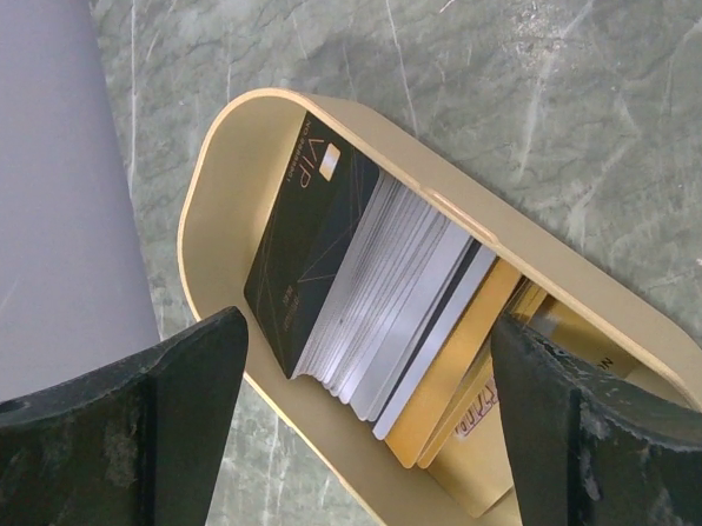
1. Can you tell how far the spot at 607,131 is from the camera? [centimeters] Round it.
Approximately 14 cm
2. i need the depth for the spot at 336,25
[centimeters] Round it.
Approximately 19 cm
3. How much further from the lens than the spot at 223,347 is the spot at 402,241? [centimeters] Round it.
Approximately 2 cm
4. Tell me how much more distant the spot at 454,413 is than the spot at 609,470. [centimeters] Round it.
Approximately 9 cm
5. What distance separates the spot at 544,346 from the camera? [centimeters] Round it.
Approximately 11 cm
